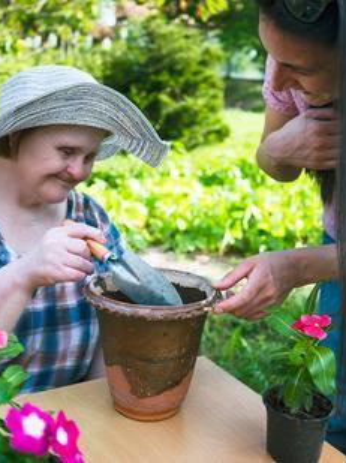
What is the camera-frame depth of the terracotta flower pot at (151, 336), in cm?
134.4
